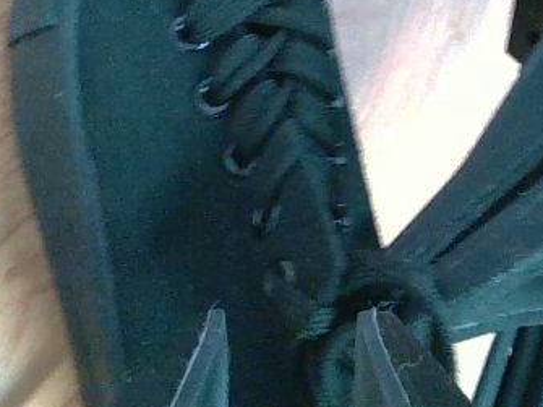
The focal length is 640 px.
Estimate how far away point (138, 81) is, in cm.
14.5
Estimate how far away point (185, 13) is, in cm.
15.3
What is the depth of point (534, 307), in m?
0.132
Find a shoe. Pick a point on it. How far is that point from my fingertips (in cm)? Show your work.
Where the fingertips would meet: at (293, 351), depth ≈ 9.5 cm
Shoe: at (188, 143), depth ≈ 14.3 cm
Ahead = object depth − fingertip depth = 14.3 − 9.5 = 4.8 cm
Right of the fingertips ≈ -2.3 cm
Down from the fingertips ≈ -3.0 cm
Straight-line distance = √(ahead² + right² + down²) = √(4.8² + (-2.3)² + (-3.0)²) = 6.1 cm
